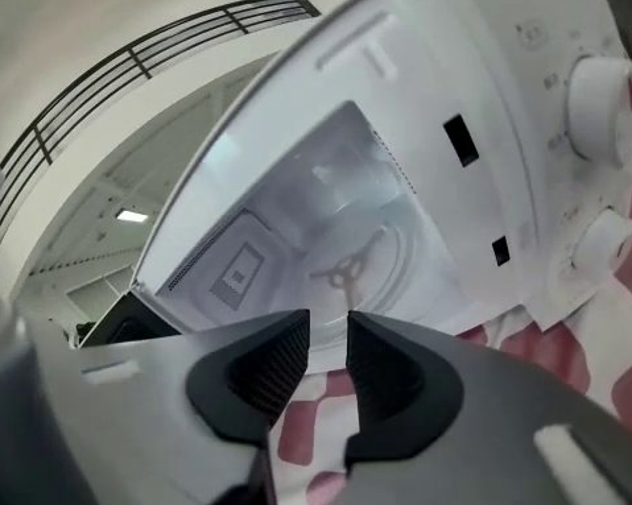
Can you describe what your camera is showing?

A black-fingered gripper faces an open, empty white microwave on a red and white patterned cloth, with a curved balcony and dark railing behind it.

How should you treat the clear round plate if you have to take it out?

Grip it gently by the rim and keep it level, since it looks like glass and could break.

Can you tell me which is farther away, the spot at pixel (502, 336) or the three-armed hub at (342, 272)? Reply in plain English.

Of the spot at pixel (502, 336) and the three-armed hub at (342, 272), the more remote from the camera is the three-armed hub at (342, 272).

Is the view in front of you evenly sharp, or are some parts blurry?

It is somewhat soft overall, with the parts of the gripper nearest the camera looking especially blurry.

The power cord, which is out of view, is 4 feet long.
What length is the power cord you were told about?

4 feet

